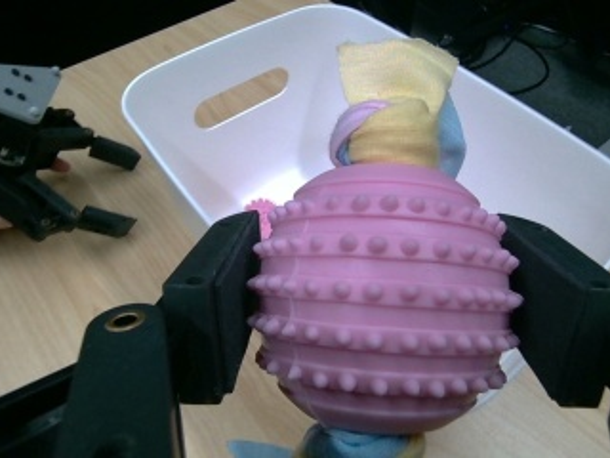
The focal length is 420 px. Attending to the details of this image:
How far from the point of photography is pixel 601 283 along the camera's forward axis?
6.5 cm

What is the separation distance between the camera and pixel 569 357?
2.62 inches

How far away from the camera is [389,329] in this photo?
65mm

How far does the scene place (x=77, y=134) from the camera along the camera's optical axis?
37.7 cm

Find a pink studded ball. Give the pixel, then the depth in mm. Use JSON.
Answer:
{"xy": [387, 291], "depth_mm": 66}

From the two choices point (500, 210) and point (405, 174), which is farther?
point (500, 210)

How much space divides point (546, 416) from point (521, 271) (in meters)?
0.253

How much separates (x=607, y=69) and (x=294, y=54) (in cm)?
174.7

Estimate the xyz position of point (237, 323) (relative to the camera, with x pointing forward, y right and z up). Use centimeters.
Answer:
(8.1, -1.3, -1.8)

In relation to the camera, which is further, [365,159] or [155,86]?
[155,86]

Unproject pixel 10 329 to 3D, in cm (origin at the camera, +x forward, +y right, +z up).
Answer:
(33.3, -22.1, -7.6)

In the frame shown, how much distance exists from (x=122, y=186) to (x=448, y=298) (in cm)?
39.9

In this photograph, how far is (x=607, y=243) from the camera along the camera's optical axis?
193 millimetres

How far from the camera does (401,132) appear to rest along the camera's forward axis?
8.5 centimetres

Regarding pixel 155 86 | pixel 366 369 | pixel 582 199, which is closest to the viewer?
pixel 366 369

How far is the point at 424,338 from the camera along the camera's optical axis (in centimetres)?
6.5

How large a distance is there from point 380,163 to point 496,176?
213mm

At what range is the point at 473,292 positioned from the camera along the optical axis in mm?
68
